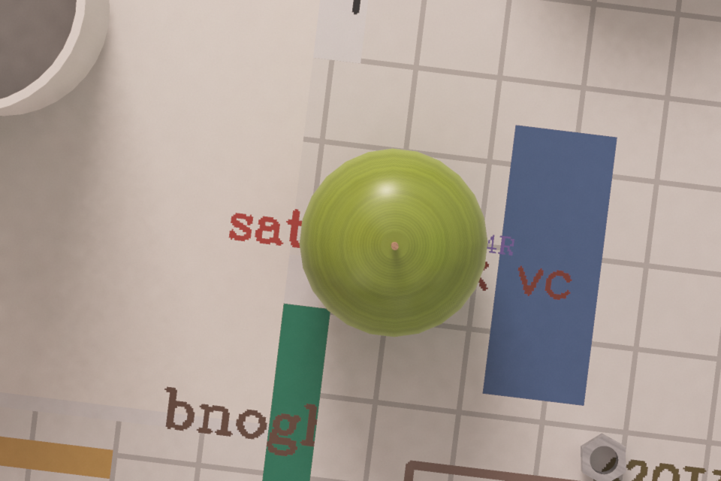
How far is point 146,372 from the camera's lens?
108.4cm

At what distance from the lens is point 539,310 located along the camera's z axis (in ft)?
3.55

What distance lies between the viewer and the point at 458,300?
1.04m

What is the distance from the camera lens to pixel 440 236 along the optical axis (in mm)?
1023

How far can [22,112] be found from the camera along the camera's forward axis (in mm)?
1064

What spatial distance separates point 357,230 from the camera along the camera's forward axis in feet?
3.35

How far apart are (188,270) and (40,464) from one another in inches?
3.57

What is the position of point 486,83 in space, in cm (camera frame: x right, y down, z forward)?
(4.7, -5.8, 108.0)

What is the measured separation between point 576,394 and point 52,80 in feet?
0.77

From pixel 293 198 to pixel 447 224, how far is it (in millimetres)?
81

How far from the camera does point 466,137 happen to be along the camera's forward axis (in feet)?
3.55

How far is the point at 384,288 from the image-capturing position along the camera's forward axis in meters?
1.02

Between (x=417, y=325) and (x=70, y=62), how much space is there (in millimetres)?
155

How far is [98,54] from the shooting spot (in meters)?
1.07

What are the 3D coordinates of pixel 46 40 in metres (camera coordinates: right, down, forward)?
(-0.116, -0.074, 1.076)

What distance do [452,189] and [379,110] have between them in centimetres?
6.3

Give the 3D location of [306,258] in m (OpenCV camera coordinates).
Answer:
(-0.019, 0.007, 1.039)
